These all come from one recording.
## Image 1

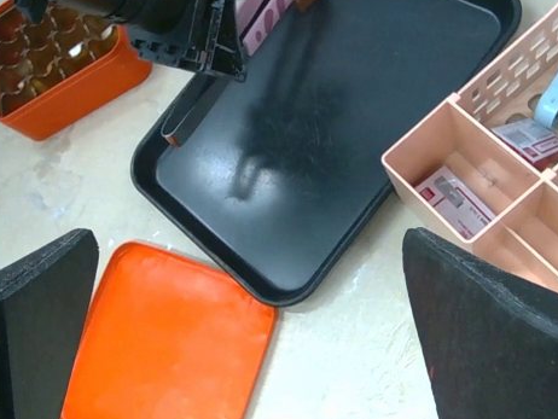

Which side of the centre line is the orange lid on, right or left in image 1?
left
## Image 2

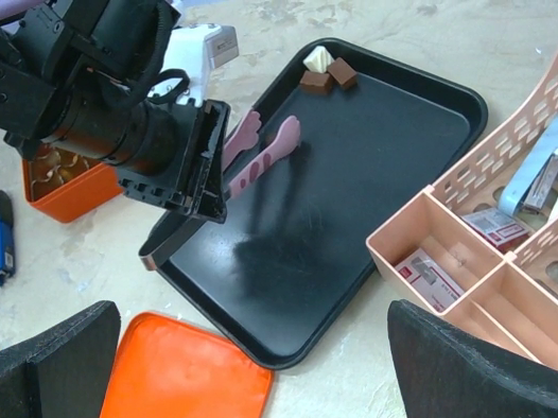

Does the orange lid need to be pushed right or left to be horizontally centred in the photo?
right
